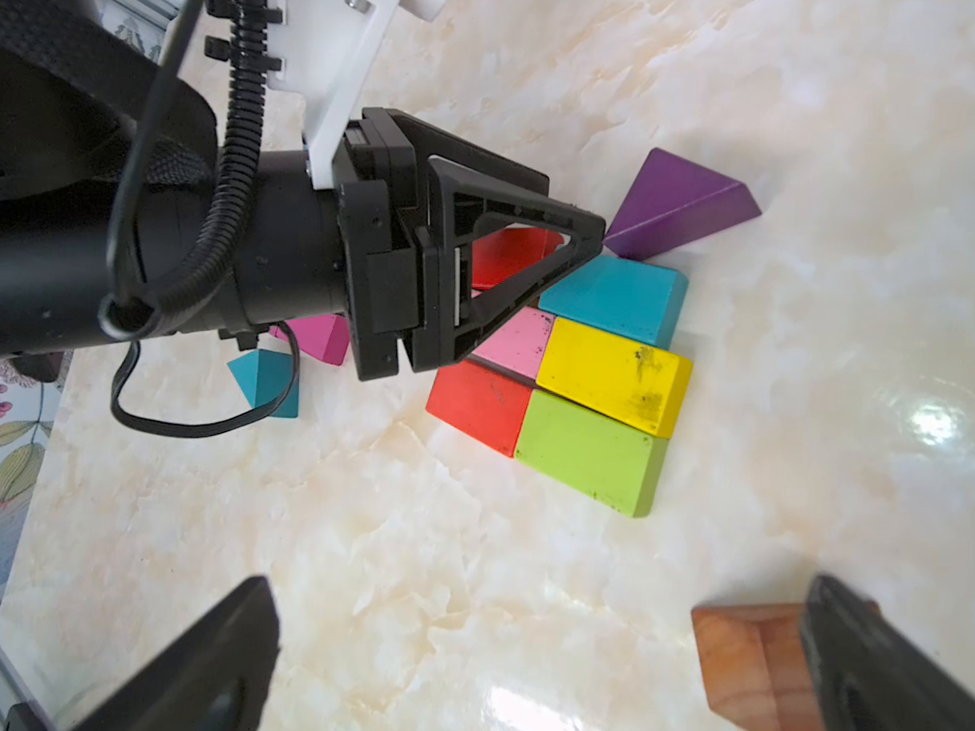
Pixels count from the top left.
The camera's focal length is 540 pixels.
Operator: Estimate how far the pink brick near 515,349 sits to the left or right of the gripper tips.
Robot: left by 0.5in
Operator: Distance the end effector must still advance to come level with the pink brick near 515,349?
Robot: roughly 6.0in
Operator: What forward advance puts the fingertips level with the green brick near 579,446?
Robot: roughly 4.4in
Operator: Would a move to the left bring the gripper in line with the green brick near 579,446?
Robot: no
